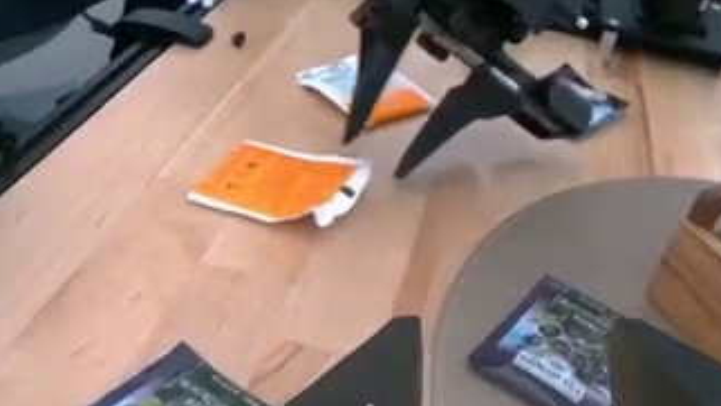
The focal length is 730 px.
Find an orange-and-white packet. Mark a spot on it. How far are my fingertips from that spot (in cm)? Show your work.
Where the fingertips would meet: pixel (527, 348), depth ≈ 10.9 cm
Orange-and-white packet: pixel (272, 185), depth ≈ 38.7 cm
Forward = object depth - fingertip depth = 38.7 - 10.9 = 27.8 cm
Right of the fingertips ≈ -10.9 cm
Down from the fingertips ≈ -3.9 cm
Distance = √(forward² + right² + down²) = √(27.8² + (-10.9)² + (-3.9)²) = 30.1 cm
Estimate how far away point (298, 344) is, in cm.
30.5
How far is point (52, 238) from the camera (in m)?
0.33
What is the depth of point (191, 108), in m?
0.43
